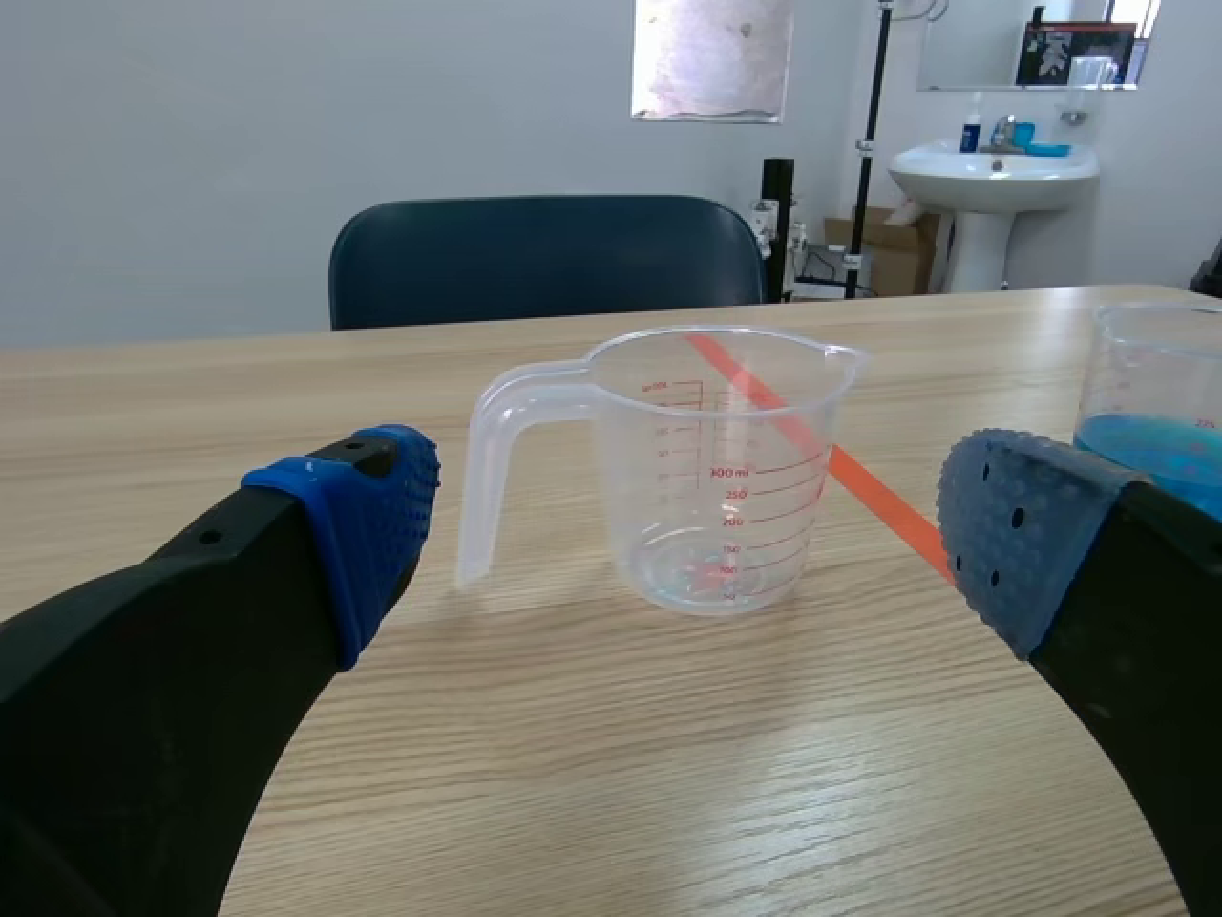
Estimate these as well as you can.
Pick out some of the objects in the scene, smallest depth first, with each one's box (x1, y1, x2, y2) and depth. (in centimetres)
- clear plastic measuring cup: [458, 327, 863, 615]; 22.9 cm
- clear plastic measuring cup: [1075, 304, 1222, 520]; 30.6 cm
- red tape strip: [687, 332, 955, 583]; 35.4 cm
- dark blue chair: [330, 197, 766, 331]; 72.3 cm
- black tripod stand: [844, 0, 894, 300]; 196.1 cm
- white pedestal sink: [890, 141, 1100, 292]; 217.0 cm
- wall mirror: [918, 0, 1161, 90]; 218.8 cm
- metal faucet: [981, 115, 1025, 155]; 229.7 cm
- soap bottle: [960, 92, 983, 153]; 230.5 cm
- cardboard box: [825, 206, 939, 296]; 242.3 cm

